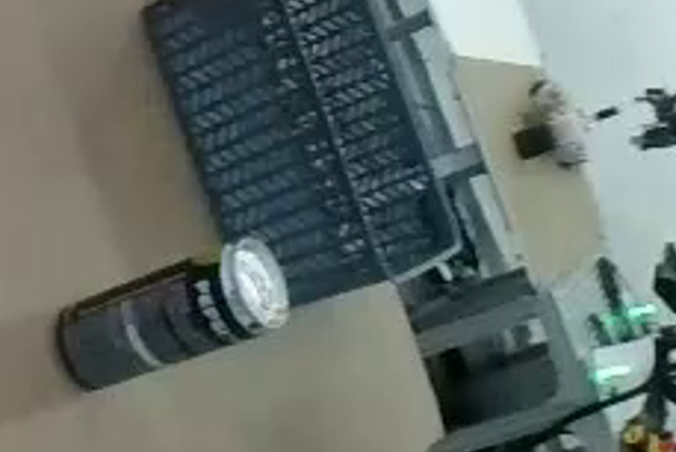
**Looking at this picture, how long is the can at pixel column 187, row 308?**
That's around 0.147 metres.

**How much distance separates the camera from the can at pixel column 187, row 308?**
Roughly 0.595 metres from the viewpoint.

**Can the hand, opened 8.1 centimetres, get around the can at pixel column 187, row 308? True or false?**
true

